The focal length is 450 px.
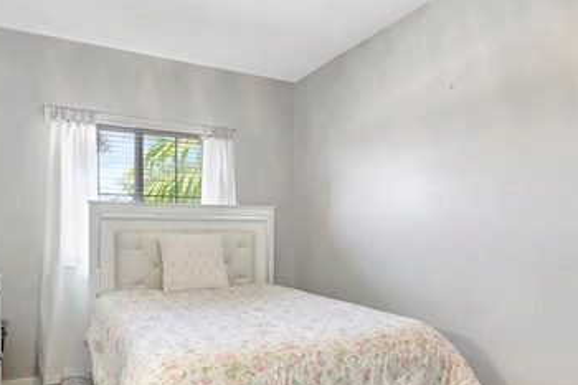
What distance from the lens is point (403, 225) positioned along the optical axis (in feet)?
9.47

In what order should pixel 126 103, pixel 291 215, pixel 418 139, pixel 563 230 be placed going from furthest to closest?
pixel 291 215
pixel 126 103
pixel 418 139
pixel 563 230

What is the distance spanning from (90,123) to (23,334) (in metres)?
1.56

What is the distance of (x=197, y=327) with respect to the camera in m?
1.96

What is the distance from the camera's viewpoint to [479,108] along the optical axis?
242cm

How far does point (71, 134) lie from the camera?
10.8 feet

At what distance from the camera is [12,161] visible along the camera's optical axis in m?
3.15

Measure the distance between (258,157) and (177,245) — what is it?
4.01 feet

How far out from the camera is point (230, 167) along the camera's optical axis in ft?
12.6

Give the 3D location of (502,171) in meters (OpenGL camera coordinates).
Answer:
(1.08, 0.10, -2.27)

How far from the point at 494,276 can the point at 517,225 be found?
0.29 metres

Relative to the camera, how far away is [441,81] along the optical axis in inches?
106

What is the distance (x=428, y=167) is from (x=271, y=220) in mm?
1441

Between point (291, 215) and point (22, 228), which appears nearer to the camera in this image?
point (22, 228)

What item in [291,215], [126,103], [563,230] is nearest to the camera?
[563,230]

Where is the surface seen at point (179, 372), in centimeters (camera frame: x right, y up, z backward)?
(-37, -61, -146)

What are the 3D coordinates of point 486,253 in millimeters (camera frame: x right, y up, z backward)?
(1033, -327, -2313)

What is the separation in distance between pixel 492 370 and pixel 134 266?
2.37 m

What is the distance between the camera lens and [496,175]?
7.57ft

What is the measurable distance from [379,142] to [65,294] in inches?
95.8

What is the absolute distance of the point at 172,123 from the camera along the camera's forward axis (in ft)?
12.1

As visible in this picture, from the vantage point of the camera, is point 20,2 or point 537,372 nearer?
point 537,372
